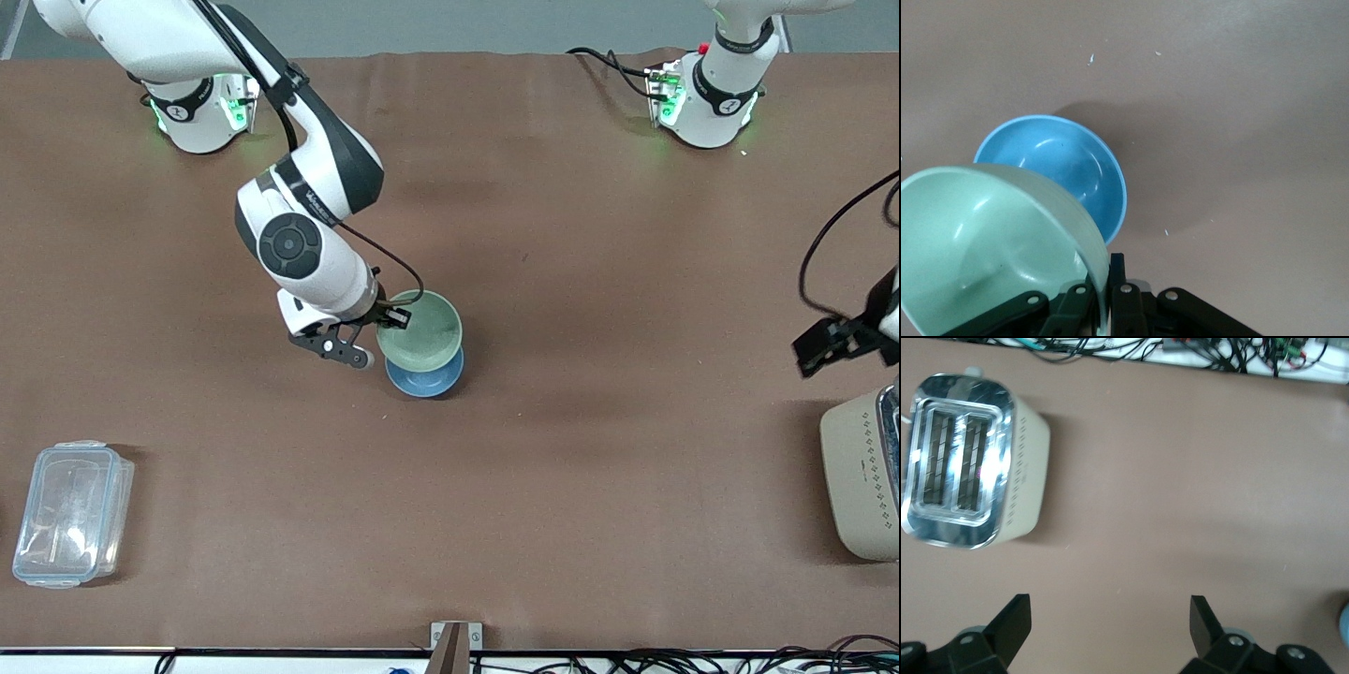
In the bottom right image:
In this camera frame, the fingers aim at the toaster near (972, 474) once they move up.
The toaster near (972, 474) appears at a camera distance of 404 mm.
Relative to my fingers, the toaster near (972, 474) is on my left.
